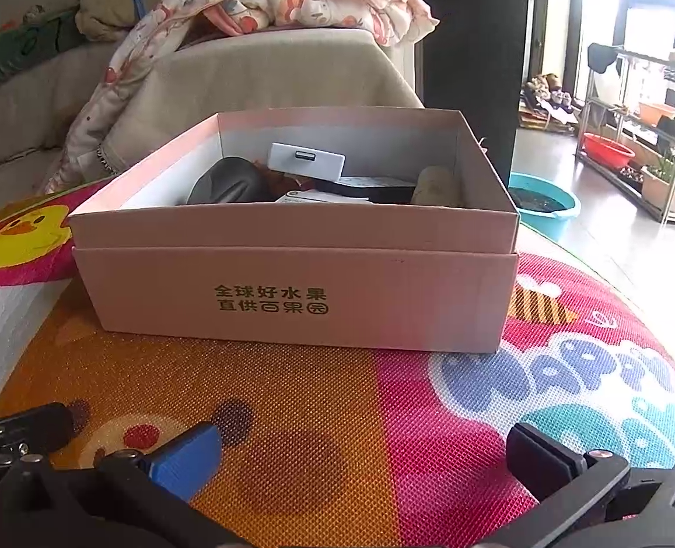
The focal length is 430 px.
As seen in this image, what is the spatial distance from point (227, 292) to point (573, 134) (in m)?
3.296

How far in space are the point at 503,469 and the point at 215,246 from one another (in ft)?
0.450

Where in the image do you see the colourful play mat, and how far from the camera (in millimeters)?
(416, 415), 157 millimeters

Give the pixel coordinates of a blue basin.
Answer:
(541,205)

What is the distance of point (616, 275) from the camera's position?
4.092 feet

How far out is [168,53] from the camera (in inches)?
16.37

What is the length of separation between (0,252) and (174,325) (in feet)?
0.820

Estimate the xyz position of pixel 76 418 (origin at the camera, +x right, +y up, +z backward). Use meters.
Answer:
(-0.116, -0.059, -0.158)

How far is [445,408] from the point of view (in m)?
0.159

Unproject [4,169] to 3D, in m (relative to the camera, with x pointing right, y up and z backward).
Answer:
(-0.849, 0.294, -0.851)

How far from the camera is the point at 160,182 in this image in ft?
0.830

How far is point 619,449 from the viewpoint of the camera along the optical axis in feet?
0.436

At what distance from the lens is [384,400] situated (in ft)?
0.538

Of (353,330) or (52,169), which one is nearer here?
(353,330)

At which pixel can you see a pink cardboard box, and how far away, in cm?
[293,292], 17.5 cm

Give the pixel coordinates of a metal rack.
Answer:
(649, 123)

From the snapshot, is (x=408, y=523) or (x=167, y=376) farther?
(x=167, y=376)

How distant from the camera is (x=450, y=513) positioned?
12.1 cm

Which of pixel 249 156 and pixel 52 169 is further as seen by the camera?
pixel 52 169

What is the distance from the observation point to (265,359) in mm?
186

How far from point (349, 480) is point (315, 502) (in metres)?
0.014
